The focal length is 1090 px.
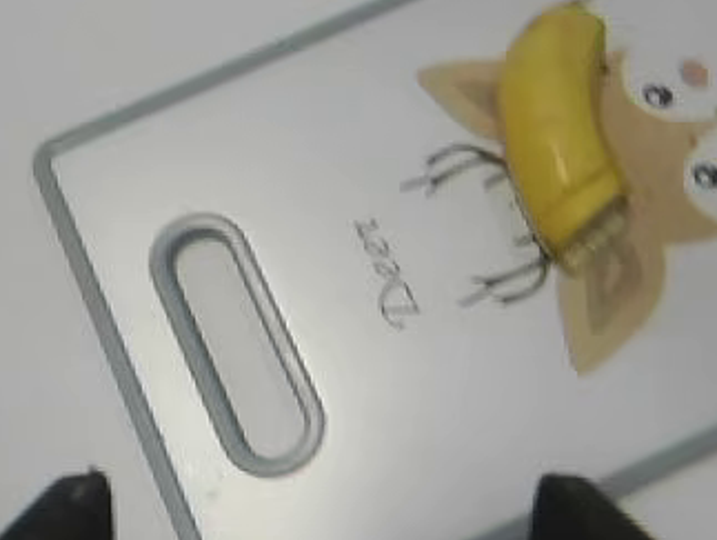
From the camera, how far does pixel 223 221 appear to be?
16.65 inches

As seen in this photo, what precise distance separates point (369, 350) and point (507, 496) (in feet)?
0.24

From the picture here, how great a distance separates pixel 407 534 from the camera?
0.39 meters

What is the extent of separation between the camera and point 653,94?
1.423ft

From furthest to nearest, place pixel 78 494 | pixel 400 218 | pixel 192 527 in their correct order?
pixel 400 218 > pixel 192 527 > pixel 78 494

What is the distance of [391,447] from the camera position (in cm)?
40.2

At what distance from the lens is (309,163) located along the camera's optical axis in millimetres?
429

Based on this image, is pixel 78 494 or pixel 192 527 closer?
pixel 78 494

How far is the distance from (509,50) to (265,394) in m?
0.16

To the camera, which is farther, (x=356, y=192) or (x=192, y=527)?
(x=356, y=192)

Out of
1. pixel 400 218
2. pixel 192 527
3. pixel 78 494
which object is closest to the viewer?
pixel 78 494

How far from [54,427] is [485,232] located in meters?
0.18

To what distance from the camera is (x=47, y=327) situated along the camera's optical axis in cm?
41.8

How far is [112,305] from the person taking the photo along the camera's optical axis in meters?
0.42

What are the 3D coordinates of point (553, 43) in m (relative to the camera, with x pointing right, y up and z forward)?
(0.073, 0.085, 0.412)

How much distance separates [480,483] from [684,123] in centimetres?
16.0

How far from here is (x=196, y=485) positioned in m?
0.40

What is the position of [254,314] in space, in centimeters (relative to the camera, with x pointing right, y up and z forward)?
(-4.0, -1.7, 41.7)

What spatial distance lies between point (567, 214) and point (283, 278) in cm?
10.9

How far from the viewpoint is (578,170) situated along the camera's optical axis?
0.40 m

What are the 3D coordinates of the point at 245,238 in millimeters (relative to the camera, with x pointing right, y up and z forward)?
(-44, 12, 422)

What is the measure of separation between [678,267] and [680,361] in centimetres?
3.5

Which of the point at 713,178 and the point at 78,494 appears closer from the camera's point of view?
the point at 78,494
